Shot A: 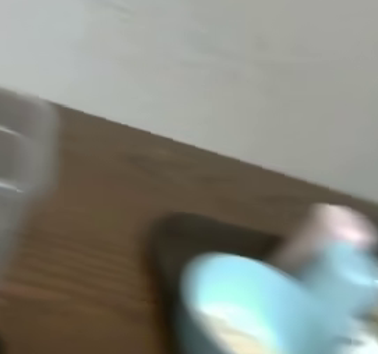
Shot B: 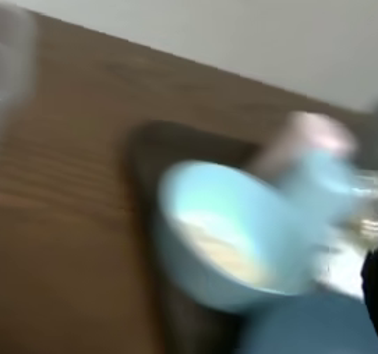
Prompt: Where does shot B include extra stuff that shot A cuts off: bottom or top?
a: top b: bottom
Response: b

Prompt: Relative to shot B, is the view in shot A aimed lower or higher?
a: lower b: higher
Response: b

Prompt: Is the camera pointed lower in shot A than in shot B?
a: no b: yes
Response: a

